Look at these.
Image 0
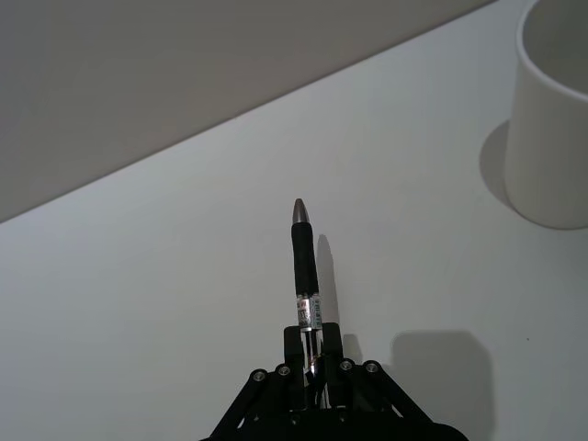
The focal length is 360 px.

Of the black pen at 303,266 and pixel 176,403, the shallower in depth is the black pen at 303,266.
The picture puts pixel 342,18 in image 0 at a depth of 29.6 cm.
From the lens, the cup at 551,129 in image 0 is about 15.2 cm away.
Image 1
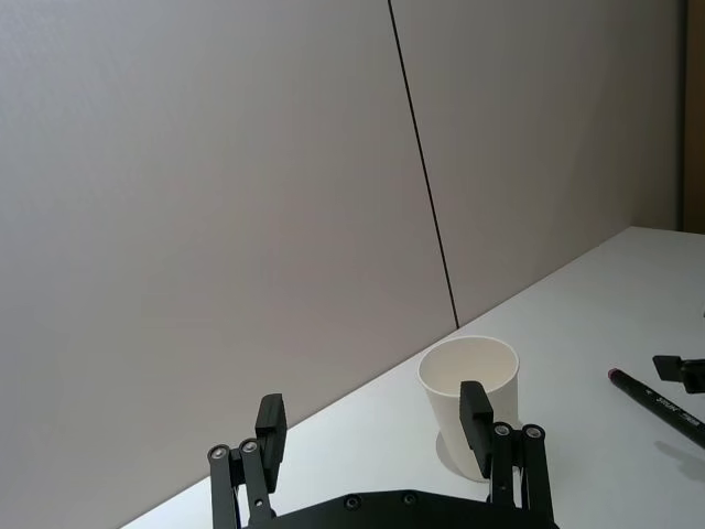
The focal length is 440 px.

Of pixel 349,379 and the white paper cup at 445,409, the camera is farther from pixel 349,379.
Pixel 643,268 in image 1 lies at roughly 67.5 cm from the camera.
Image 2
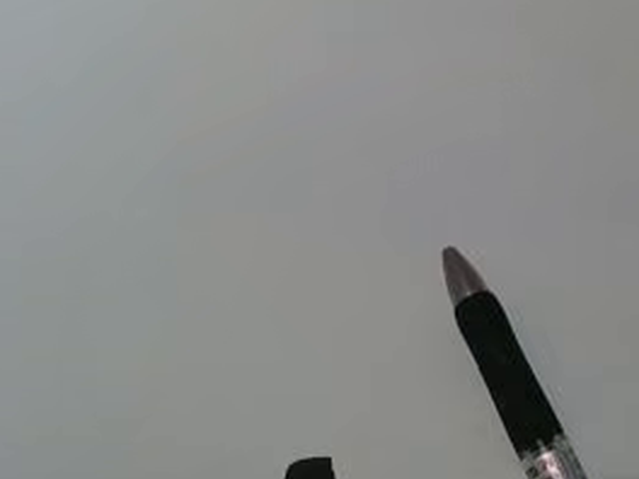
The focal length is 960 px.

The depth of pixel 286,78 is 27.4 cm.
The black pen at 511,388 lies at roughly 21.0 cm from the camera.
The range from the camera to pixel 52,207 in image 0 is 34.0 cm.
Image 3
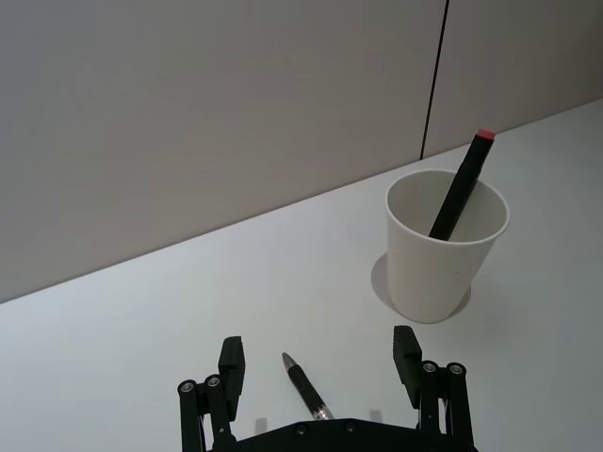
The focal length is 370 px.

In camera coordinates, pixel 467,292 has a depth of 34.8 cm.
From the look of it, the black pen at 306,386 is 27.5 cm from the camera.
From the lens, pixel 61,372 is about 29.5 cm away.
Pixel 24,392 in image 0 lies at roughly 25.6 cm from the camera.
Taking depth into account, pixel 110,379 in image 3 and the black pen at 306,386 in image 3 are 15.6 cm apart.
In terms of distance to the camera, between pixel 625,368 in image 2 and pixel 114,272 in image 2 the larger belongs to pixel 114,272 in image 2.
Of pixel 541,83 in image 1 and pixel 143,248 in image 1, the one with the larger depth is pixel 541,83 in image 1.
